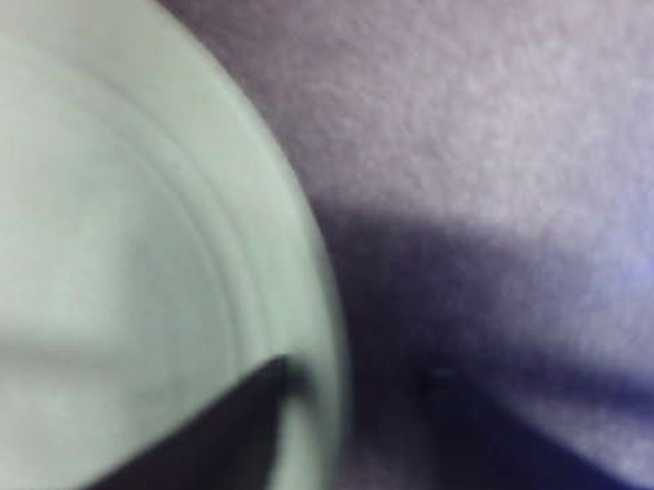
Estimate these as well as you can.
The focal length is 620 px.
Prompt: By how much does the camera's distance to the table at (x=357, y=372) exceed its distance to point (x=260, y=453)?
Response: Roughly 1.5 inches farther from the camera.

Prompt: camera to point (x=535, y=459) longer than camera to point (x=553, y=368)?
Response: no

Prompt: Which is more close to camera, point (x=50, y=276) or point (x=601, y=201)?
Response: Pretty sure it's point (x=601, y=201).

Prompt: what is distance of point (x=226, y=254) to the camera
Response: That's 5.7 inches.

